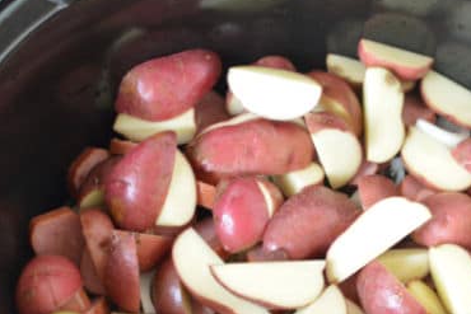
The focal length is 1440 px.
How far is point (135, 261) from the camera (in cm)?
60.5
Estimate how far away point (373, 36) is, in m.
0.66
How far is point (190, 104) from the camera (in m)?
0.64
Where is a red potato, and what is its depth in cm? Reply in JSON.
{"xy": [251, 149], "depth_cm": 62.4}
